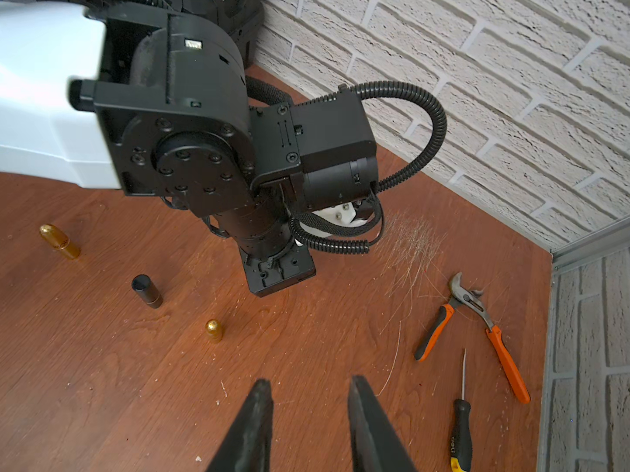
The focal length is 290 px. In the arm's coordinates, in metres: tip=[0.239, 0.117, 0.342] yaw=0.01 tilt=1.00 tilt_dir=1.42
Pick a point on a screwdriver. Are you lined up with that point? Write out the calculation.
Screwdriver: pixel (460, 437)
Going straight down, the gripper lands at: (251, 404)
Offset right in the picture ≈ 0.285 m
Offset up in the picture ≈ -0.034 m
Picture right, in the arm's axes = (cos(yaw), sin(yaw)) = (cos(0.01), sin(0.01)) = (1.000, 0.010)
Picture up, in the arm's axes = (-sin(yaw), cos(yaw)) = (-0.010, 1.000)
Move = offset right × picture right + offset up × picture up = 0.285 × (1.000, 0.010) + (-0.034) × (-0.010, 1.000) = (0.285, -0.031) m
Goal = tip + move = (0.239, 0.117) + (0.285, -0.031) = (0.524, 0.086) m
Distance to move = √(0.285² + (-0.031)²) = 0.287 m
Lined up (within 0.02 m)? 0.287 ≥ 0.02, so no
